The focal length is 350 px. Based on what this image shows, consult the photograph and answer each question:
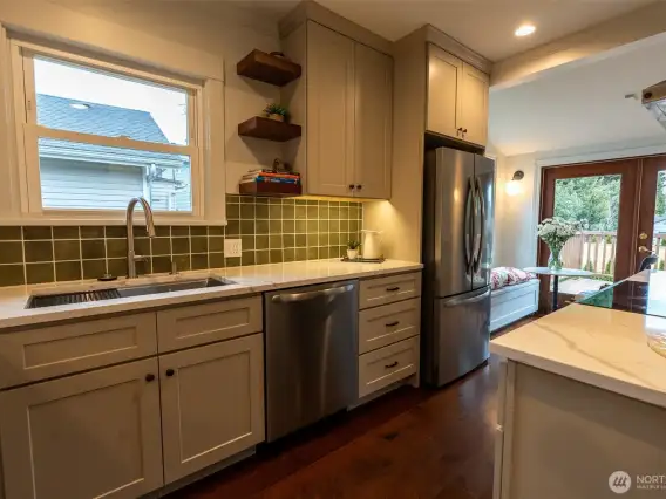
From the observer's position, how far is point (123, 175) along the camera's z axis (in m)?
1.93

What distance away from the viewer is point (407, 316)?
235cm

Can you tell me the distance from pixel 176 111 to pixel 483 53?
7.49 feet

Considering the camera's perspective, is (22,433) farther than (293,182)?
No

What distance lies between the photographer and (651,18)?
6.60 feet

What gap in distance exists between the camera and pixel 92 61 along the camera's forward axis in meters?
1.78

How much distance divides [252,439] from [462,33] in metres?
2.82

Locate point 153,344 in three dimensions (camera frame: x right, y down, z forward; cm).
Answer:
(-71, 38, 139)

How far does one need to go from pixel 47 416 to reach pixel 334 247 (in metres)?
1.95

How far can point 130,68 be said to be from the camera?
6.21ft

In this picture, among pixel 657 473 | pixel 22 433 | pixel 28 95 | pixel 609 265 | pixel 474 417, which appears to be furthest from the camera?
pixel 609 265

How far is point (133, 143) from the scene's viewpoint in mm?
1902

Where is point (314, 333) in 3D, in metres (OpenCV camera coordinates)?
(-0.09, 0.44, 1.83)

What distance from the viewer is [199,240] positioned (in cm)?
211

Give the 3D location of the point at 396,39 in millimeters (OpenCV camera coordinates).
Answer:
(464, -1521, 2491)

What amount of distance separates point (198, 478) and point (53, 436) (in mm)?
658

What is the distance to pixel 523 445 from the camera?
870 mm

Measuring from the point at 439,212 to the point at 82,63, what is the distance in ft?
7.17

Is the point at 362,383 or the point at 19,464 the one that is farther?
the point at 362,383

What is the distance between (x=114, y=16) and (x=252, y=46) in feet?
2.47

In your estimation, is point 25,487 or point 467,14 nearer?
point 25,487

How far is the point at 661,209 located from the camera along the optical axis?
143 inches

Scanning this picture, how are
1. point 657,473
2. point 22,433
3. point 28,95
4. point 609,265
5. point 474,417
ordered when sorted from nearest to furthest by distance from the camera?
1. point 657,473
2. point 22,433
3. point 28,95
4. point 474,417
5. point 609,265
